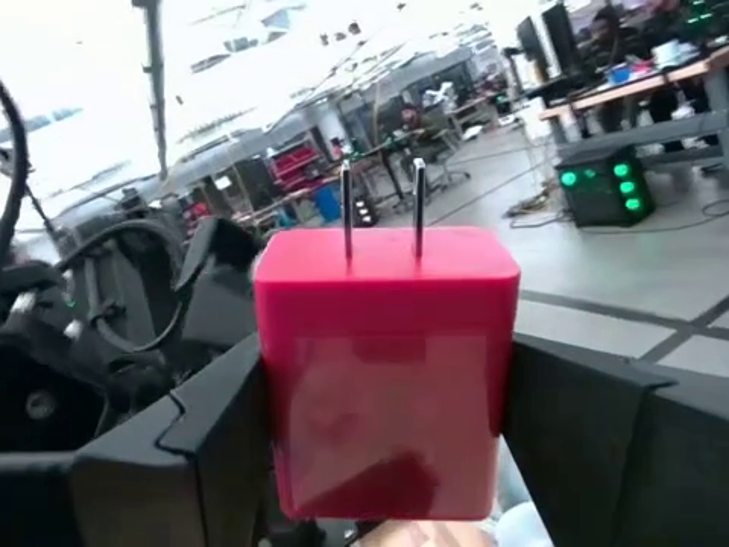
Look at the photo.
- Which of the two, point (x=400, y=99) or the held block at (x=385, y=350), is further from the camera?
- point (x=400, y=99)
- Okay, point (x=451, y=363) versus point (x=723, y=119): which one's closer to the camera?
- point (x=451, y=363)
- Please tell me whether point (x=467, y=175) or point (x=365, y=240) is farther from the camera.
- point (x=467, y=175)
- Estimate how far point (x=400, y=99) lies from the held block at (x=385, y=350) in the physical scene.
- 5.8 m
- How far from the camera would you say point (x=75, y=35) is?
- 4.0 m
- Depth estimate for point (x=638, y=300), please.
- 2.4 m
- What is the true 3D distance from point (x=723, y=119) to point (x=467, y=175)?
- 3.4 m
